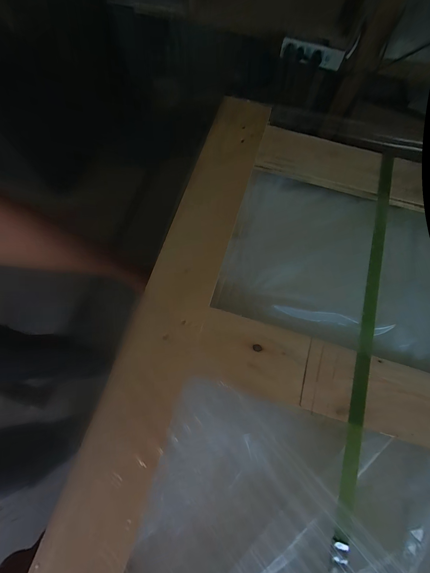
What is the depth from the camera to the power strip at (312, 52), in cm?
75.6
